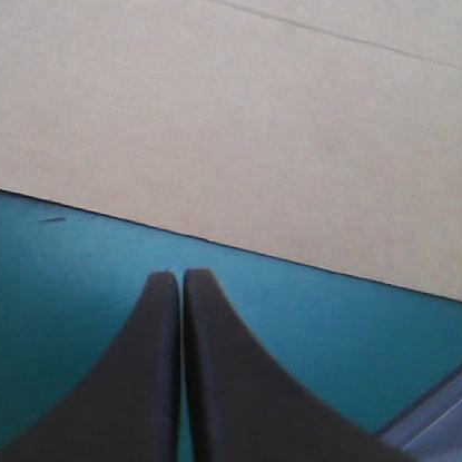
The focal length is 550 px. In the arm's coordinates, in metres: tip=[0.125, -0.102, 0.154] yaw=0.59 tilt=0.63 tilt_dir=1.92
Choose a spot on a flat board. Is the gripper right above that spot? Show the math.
Flat board: pixel (192, 96)
Where the gripper would land: (142, 311)
Offset right in the image: about 0.021 m
Offset up in the image: about 0.085 m
Image right, in the arm's axes = (cos(yaw), sin(yaw)) = (cos(0.59), sin(0.59)) = (0.831, 0.556)
Image up, in the arm's axes = (-sin(yaw), cos(yaw)) = (-0.556, 0.831)
Move = offset right * image right + offset up * image up = 0.021 * (0.831, 0.556) + 0.085 * (-0.556, 0.831) = (-0.030, 0.082) m
Target = tip + move = (0.125, -0.102) + (-0.030, 0.082) = (0.095, -0.020) m
Length of the move = sqrt((-0.030)^2 + 0.082^2) = 0.087 m
Lined up (within 0.02 m)? 0.087 >= 0.02, so no
